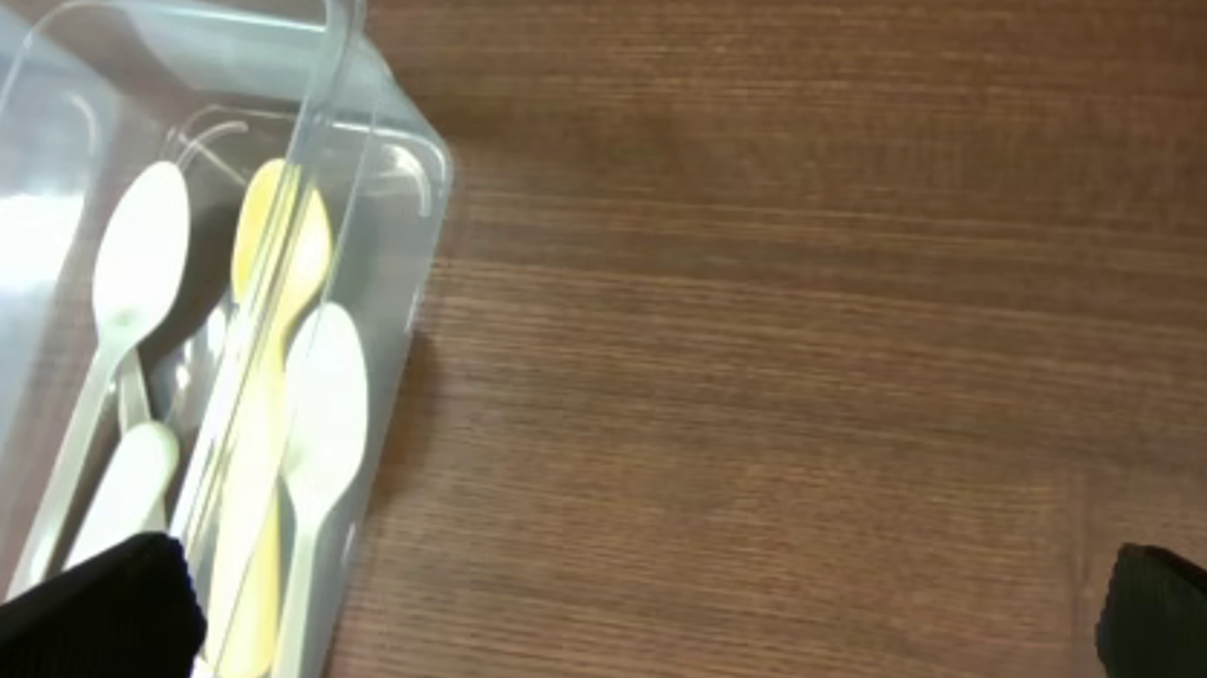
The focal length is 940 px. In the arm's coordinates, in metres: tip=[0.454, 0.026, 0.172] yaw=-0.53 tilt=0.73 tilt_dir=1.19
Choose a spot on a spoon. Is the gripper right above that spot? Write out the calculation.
Spoon: pixel (145, 235)
Spot straight below the gripper: (734, 547)
Error right in the image ≈ -0.187 m
Error up in the image ≈ 0.096 m
Image right, in the arm's axes = (cos(yaw), sin(yaw)) = (cos(-0.53), sin(-0.53)) = (0.863, -0.506)
Image up, in the arm's axes = (-sin(yaw), cos(yaw)) = (0.506, 0.863)
Move = error right × image right + error up × image up = -0.187 × (0.863, -0.506) + 0.096 × (0.506, 0.863) = (-0.113, 0.177) m
Goal = tip + move = (0.454, 0.026) + (-0.113, 0.177) = (0.341, 0.203) m
Distance to move = √((-0.113)² + 0.177²) = 0.210 m
Lined up (within 0.02 m)? 0.210 ≥ 0.02, so no
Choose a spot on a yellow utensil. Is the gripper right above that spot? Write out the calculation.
Yellow utensil: pixel (241, 610)
Spot straight below the gripper: (734, 547)
Error right in the image ≈ -0.144 m
Error up in the image ≈ -0.019 m
Image right, in the arm's axes = (cos(yaw), sin(yaw)) = (cos(-0.53), sin(-0.53)) = (0.863, -0.506)
Image up, in the arm's axes = (-sin(yaw), cos(yaw)) = (0.506, 0.863)
Move = error right × image right + error up × image up = -0.144 × (0.863, -0.506) + (-0.019) × (0.506, 0.863) = (-0.134, 0.056) m
Goal = tip + move = (0.454, 0.026) + (-0.134, 0.056) = (0.320, 0.082) m
Distance to move = √((-0.134)² + 0.056²) = 0.145 m
Lined up (within 0.02 m)? 0.145 ≥ 0.02, so no
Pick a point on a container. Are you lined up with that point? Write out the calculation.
Container: pixel (67, 47)
Spot straight below the gripper: (734, 547)
Error right in the image ≈ -0.202 m
Error up in the image ≈ 0.148 m
Image right, in the arm's axes = (cos(yaw), sin(yaw)) = (cos(-0.53), sin(-0.53)) = (0.863, -0.506)
Image up, in the arm's axes = (-sin(yaw), cos(yaw)) = (0.506, 0.863)
Move = error right × image right + error up × image up = -0.202 × (0.863, -0.506) + 0.148 × (0.506, 0.863) = (-0.099, 0.230) m
Goal = tip + move = (0.454, 0.026) + (-0.099, 0.230) = (0.355, 0.256) m
Distance to move = √((-0.099)² + 0.230²) = 0.250 m
Lined up (within 0.02 m)? 0.250 ≥ 0.02, so no
